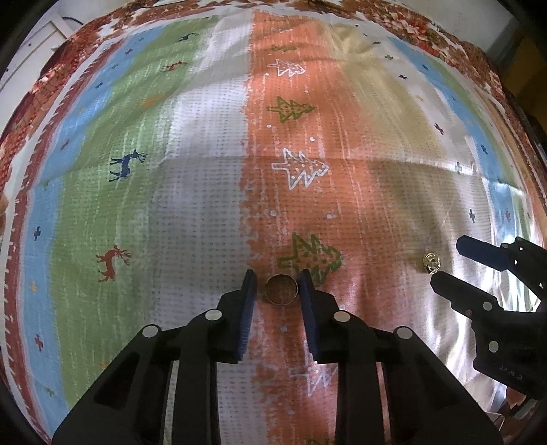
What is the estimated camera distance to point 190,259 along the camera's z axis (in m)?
0.12

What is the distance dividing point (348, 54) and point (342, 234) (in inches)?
11.11

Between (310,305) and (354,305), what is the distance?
0.172ft

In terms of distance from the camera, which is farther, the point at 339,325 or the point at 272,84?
the point at 272,84

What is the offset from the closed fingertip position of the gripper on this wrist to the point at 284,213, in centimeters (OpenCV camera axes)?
(0.5, -4.3, 0.8)

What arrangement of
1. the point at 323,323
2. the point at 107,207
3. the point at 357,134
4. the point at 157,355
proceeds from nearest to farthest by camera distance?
the point at 157,355 < the point at 323,323 < the point at 107,207 < the point at 357,134

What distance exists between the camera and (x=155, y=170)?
13.8cm

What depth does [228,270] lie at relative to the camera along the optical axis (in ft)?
0.40

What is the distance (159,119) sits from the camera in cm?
15.2

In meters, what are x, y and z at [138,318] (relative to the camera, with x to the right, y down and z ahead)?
(-0.090, 0.059, 0.105)

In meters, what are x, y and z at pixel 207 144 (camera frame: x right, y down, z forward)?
(-0.054, -0.064, 0.149)

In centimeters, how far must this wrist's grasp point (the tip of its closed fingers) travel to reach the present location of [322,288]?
2.9

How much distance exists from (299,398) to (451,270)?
0.16 m

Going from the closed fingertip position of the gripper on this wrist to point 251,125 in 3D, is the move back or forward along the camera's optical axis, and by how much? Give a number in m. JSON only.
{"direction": "forward", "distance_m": 0.028}

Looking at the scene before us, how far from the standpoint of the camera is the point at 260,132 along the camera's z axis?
6.19 inches

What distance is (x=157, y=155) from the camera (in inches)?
5.57

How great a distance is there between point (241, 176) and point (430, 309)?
0.18 meters

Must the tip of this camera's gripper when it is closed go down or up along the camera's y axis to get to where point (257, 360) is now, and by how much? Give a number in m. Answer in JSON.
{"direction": "down", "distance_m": 0.044}

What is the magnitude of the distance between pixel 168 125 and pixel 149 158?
36 mm

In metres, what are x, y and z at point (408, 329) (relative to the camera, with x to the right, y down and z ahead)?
(0.052, 0.041, 0.064)

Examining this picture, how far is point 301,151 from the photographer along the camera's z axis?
15.6cm

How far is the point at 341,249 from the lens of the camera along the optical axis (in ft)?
0.45

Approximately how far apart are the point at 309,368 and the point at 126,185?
7.23 inches

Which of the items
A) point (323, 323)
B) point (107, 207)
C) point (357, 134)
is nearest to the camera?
point (323, 323)

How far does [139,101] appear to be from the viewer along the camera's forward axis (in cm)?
16.0

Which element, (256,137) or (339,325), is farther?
(256,137)

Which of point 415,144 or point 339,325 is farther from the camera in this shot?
point 415,144
